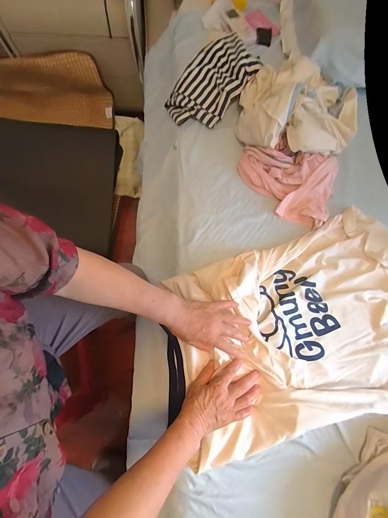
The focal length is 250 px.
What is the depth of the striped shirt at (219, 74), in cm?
63.2
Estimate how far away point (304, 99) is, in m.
0.501
